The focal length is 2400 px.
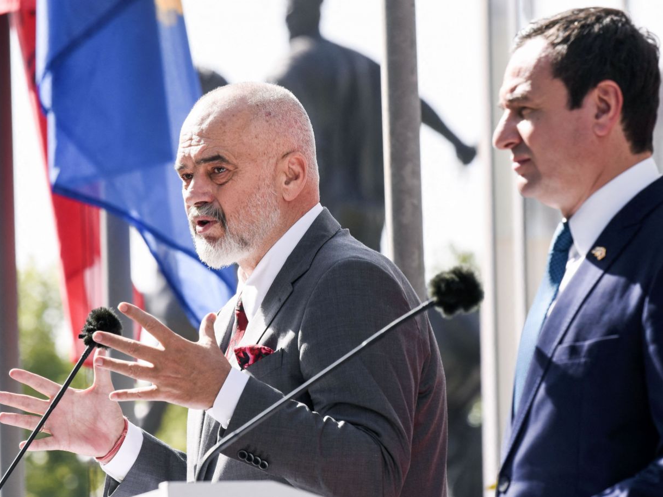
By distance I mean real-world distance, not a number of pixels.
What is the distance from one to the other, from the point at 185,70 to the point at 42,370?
5323 centimetres

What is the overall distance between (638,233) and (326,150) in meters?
9.39

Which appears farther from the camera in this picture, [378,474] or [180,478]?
[180,478]

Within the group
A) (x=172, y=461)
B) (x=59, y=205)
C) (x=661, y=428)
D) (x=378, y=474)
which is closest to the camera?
(x=661, y=428)

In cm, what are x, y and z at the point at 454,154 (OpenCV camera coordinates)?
(70, -54, 1371)

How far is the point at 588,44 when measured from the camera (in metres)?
4.04

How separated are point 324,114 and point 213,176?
25.1ft

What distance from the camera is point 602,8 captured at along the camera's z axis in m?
4.18

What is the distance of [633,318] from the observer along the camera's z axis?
146 inches

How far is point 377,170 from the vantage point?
44.0 ft

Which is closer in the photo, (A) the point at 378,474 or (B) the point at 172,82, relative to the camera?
(A) the point at 378,474

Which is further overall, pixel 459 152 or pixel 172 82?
pixel 459 152

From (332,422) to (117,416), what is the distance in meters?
0.89

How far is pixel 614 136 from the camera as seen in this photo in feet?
13.2

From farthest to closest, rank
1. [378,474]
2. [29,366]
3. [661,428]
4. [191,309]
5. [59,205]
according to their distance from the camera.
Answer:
[29,366] → [59,205] → [191,309] → [378,474] → [661,428]

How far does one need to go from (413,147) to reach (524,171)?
2284 millimetres

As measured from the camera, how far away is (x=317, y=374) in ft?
13.6

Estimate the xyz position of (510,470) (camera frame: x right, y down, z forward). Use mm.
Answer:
(298, 369, 3983)

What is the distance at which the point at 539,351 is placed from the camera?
3.97 metres

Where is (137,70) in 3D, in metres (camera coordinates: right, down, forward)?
(-0.88, -0.80, 10.83)

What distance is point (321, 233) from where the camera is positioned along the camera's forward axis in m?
5.46

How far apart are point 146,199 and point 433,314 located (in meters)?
3.22

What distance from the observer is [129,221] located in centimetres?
1049
